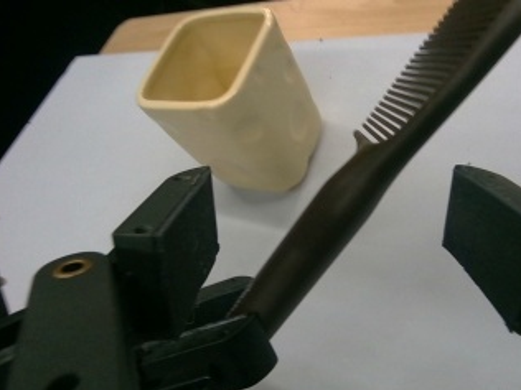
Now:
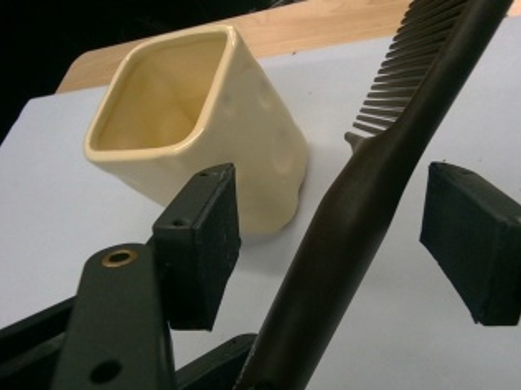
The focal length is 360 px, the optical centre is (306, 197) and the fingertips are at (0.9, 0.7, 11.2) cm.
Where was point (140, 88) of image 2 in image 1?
[187, 52]
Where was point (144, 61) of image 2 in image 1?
[192, 31]
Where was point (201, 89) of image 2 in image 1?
[237, 60]
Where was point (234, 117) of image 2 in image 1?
[262, 85]
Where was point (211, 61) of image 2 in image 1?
[248, 37]
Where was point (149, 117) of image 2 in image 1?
[191, 77]
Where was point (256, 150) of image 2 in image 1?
[277, 115]
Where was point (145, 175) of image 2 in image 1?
[184, 123]
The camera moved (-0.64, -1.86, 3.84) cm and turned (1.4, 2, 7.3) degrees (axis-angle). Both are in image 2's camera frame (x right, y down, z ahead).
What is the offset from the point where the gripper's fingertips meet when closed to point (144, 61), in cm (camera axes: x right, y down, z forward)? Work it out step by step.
In image 1: (192, 31)
Lens distortion: small
With the camera's turn undone = (192, 31) rotated by (-1.4, -2, -7.3) degrees = (160, 56)
Parallax in x = 160 - 144 = 16 px
Pixels from centre = 160 - 306 = -146 px
Depth = (focal length · move right - pixels from centre · move ahead) / parallax = (360 · (-0.64) - (-146) · 3.84) / 16 = (-230.4 - (-560.64)) / 16 = 330.24 / 16 = 20.6 cm
Right of the camera = (x - centre x) · depth / focal length = (144 - 306) · 20.6 / 360 = -9.3 cm
Down from the camera = (y - centre y) · depth / focal length = (61 - 197) · 20.6 / 360 = -7.8 cm
From the fingertips = (right, down, depth) - fingertips = (-9.3, -7.8, 20.6) - (0.9, 0.7, 11.2) = (-10.2, -8.5, 9.4) cm
If I closed now, would that point be between the fingertips? no
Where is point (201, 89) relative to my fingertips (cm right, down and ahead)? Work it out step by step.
In image 1: (237, 60)
Lens distortion: small
With the camera's turn undone = (237, 60) rotated by (-1.4, -2, -7.3) degrees = (208, 80)
Parallax in y = 80 - 89 = -9 px, too small to triangulate
Depth by eye ≈ 23.1 cm
Right of the camera = (x - centre x) · depth / focal length = (201 - 306) · 23.1 / 360 = -6.7 cm
Down from the camera = (y - centre y) · depth / focal length = (89 - 197) · 23.1 / 360 = -6.9 cm
From the fingertips = (right, down, depth) - fingertips = (-6.7, -6.9, 23.1) - (0.9, 0.7, 11.2) = (-7.6, -7.6, 11.9) cm
If I closed now, would that point be between the fingertips? no
